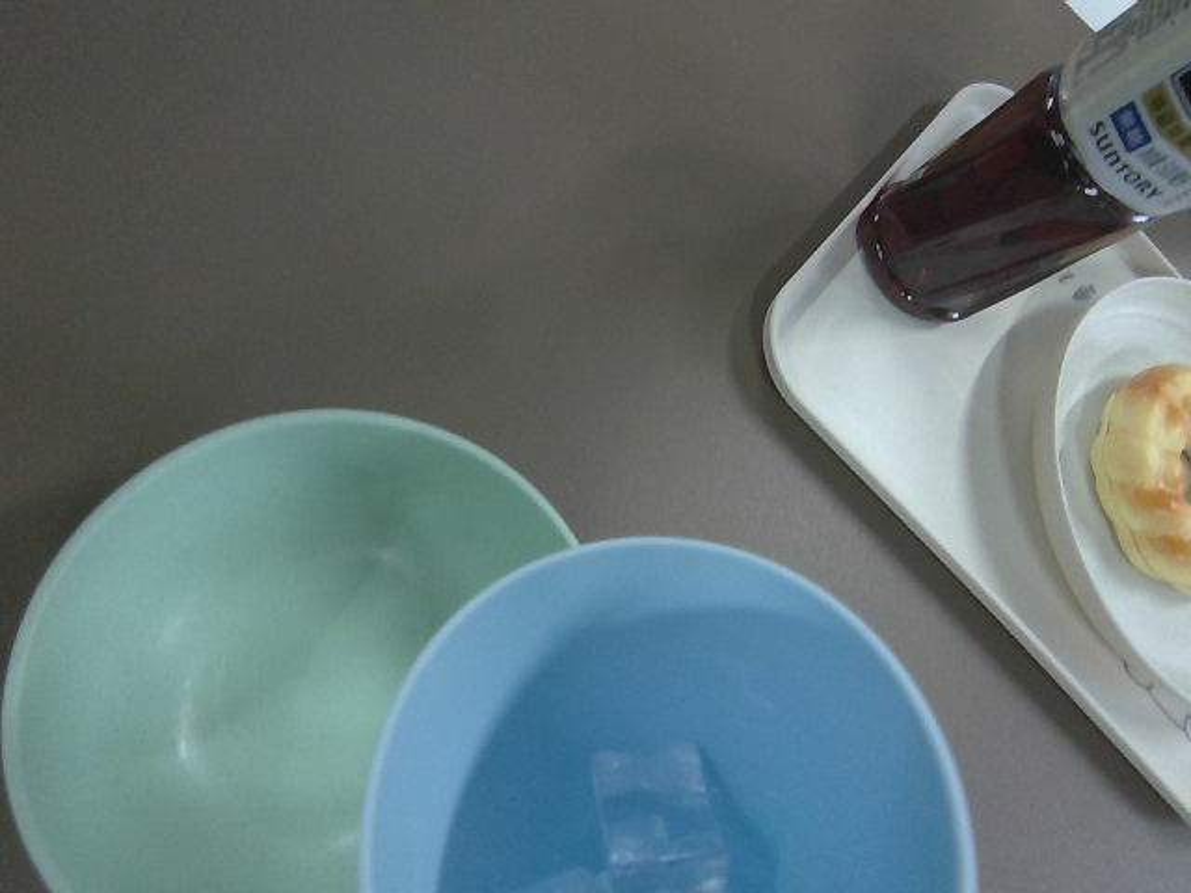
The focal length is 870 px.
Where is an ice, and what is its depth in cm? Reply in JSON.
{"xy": [663, 836], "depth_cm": 15.8}
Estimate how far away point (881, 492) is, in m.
0.327
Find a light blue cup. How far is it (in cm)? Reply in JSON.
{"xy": [642, 646], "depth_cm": 15.3}
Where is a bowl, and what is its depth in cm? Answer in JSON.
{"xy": [220, 637], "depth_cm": 23.5}
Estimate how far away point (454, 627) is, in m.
0.133
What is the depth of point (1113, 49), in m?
0.257
